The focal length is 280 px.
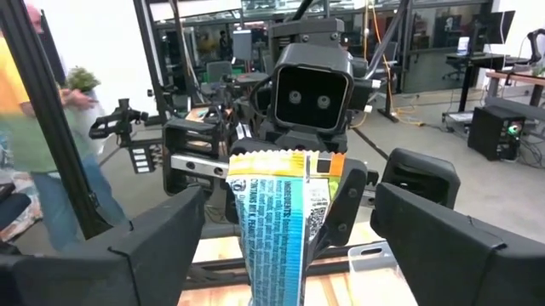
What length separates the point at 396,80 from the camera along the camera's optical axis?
5430 mm

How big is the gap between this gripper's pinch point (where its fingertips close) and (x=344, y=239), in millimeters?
77

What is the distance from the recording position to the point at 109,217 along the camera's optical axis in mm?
630

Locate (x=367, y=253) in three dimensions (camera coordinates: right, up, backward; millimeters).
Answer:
(255, -272, -724)

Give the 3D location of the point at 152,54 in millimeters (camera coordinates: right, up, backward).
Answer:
(-683, 551, -1594)

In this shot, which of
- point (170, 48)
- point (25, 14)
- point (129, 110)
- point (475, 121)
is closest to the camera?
point (25, 14)

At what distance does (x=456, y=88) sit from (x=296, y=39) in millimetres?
6375

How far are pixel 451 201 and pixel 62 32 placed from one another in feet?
12.66

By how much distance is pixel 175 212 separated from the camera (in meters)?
0.08

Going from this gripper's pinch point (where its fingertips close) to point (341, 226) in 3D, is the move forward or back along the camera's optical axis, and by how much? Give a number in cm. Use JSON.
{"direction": "forward", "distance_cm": 5.3}

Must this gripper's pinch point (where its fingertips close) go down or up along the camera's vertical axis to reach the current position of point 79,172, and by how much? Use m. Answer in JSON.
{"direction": "down", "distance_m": 0.029}

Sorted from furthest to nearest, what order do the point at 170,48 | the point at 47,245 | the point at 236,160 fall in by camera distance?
1. the point at 170,48
2. the point at 47,245
3. the point at 236,160

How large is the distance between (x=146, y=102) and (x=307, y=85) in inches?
82.99

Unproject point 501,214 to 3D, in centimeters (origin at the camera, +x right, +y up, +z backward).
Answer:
(183.1, -51.3, -217.1)

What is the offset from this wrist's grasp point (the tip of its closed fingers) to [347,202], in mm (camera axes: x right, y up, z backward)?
(33, -11, -47)

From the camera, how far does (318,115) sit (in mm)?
178

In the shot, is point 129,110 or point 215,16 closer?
point 129,110

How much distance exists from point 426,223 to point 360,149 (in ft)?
11.89

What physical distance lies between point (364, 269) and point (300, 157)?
2.408ft

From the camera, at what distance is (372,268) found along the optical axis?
0.72 metres

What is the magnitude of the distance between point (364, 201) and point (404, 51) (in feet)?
19.19

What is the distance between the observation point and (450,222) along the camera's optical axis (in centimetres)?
7.3

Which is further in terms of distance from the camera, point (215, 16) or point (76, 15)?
point (215, 16)

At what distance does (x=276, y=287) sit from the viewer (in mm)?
91

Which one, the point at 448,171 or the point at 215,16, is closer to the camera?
the point at 448,171

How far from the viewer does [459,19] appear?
4844 mm

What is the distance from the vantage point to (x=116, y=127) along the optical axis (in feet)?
5.34
